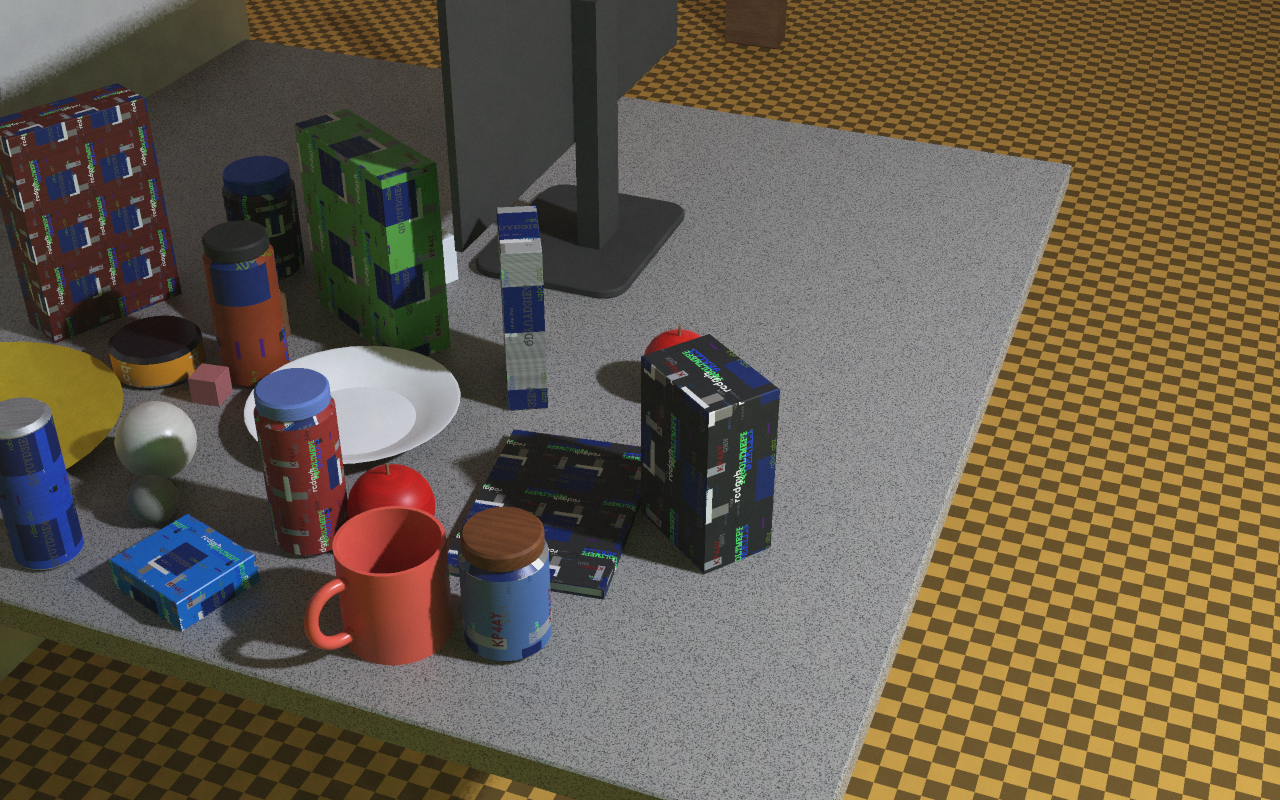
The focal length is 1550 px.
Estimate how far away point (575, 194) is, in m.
1.759
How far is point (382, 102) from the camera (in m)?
2.008
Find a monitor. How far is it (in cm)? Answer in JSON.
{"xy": [535, 111], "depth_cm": 148.2}
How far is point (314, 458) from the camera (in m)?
1.180
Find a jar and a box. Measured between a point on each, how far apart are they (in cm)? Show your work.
Jar: pixel (301, 459), depth ≈ 117.6 cm
Box: pixel (522, 307), depth ≈ 135.0 cm
Gap across the image ≈ 20.0 cm
Depth gap = 135.0 - 117.6 = 17.4 cm
Straight-line distance = √(gap across the image² + depth gap²) = √(20.0² + 17.4²) = 26.5 cm
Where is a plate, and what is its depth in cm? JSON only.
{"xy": [380, 398], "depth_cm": 141.8}
